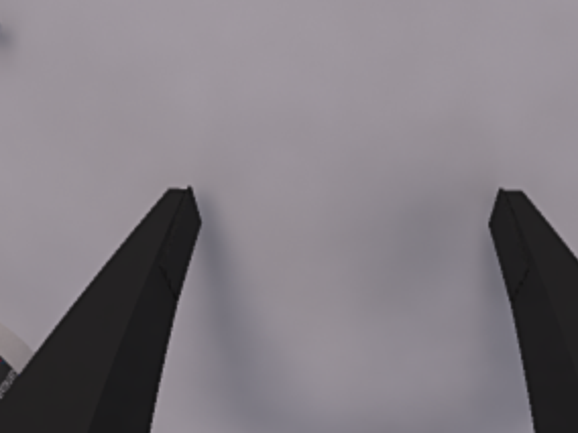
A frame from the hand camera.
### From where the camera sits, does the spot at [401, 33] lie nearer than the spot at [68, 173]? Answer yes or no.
yes

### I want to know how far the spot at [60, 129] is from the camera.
128 millimeters

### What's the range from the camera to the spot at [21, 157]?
136 millimeters

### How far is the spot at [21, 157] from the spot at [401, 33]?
125 millimeters

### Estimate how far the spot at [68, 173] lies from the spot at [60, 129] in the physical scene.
15 millimeters

